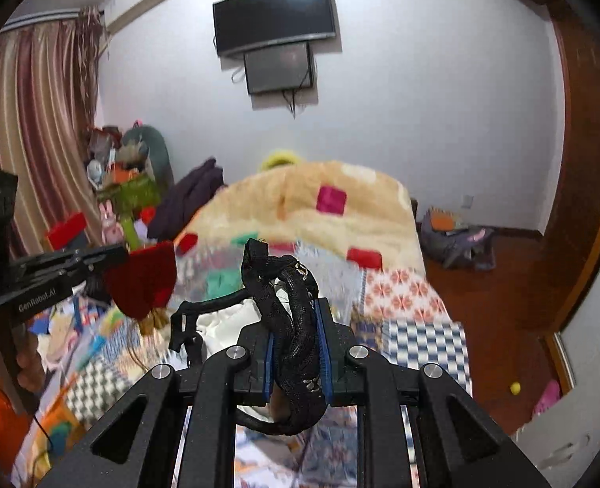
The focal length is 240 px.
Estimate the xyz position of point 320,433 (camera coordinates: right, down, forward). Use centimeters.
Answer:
(2.3, 19.4, 19.5)

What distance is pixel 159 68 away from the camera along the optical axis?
1220 mm

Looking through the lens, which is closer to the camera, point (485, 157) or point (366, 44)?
point (366, 44)

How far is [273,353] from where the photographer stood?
0.081 meters

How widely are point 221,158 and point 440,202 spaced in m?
1.528

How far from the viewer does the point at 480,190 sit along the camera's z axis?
131.2 cm

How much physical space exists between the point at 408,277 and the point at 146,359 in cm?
49.8

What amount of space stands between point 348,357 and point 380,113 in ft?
4.861

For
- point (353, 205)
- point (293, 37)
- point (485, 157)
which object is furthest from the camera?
point (485, 157)

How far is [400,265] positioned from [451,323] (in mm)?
232

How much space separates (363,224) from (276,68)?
1094 mm

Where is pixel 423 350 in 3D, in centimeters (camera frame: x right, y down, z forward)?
(16.7, 14.2, 27.5)

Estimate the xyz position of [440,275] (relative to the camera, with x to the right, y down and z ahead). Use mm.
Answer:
(774, 172, 1182)

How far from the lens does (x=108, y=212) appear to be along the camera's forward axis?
914mm

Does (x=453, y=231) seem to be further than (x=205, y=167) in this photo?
Yes

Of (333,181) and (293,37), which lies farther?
(293,37)

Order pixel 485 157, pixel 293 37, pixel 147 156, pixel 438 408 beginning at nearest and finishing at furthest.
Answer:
pixel 438 408 → pixel 293 37 → pixel 485 157 → pixel 147 156

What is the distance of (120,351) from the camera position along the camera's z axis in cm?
26.6

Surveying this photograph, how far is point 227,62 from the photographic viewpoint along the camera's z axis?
1186mm

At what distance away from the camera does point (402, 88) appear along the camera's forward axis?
3.650ft

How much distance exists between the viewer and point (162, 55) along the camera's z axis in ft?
3.818

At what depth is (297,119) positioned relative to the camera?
1.347 m

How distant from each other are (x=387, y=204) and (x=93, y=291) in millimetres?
1003
